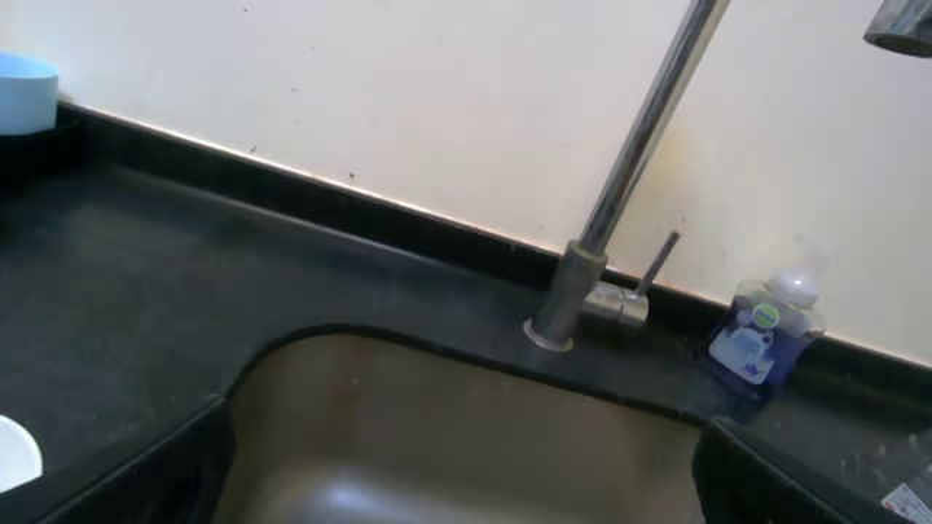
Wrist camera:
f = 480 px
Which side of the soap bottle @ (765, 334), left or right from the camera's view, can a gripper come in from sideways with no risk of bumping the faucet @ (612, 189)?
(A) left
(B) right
B
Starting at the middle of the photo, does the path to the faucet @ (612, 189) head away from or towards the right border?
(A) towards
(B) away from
A
